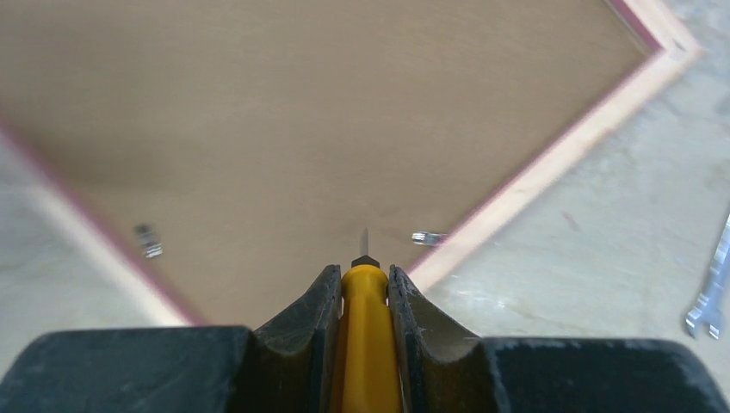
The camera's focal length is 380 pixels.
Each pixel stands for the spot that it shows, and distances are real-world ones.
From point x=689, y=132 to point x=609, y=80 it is six centimetres.
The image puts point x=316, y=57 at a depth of twenty-one centimetres.
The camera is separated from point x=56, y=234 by twenty-four centimetres.
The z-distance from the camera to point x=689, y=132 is twenty-two centimetres.
